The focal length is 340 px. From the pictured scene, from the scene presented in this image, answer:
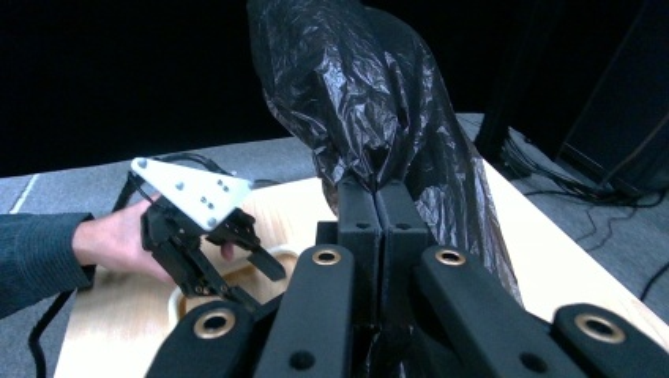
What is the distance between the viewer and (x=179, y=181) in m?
0.257

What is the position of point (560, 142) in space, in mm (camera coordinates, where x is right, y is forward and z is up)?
(947, 1421, 193)

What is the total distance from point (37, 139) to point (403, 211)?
4.457 ft

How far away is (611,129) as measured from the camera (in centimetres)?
127.3

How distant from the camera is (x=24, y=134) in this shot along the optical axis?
3.397ft

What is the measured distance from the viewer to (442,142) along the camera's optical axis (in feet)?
0.403

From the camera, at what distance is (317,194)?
0.513 metres

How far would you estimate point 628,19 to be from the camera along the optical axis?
109.5cm

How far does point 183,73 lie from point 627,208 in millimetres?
1732

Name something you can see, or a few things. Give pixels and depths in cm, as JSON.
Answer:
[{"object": "bag", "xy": [371, 103], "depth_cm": 11.2}]

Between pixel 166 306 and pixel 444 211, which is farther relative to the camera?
pixel 166 306

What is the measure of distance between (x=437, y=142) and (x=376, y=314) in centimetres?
6.8

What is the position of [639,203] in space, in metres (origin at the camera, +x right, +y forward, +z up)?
(1.255, 1.396, -0.063)

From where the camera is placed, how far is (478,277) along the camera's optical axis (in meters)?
0.066

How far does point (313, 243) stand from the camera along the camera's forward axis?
1.444 ft

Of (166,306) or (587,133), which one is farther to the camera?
(587,133)

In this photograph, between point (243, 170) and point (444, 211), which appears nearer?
point (444, 211)

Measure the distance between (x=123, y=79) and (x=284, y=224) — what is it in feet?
2.842
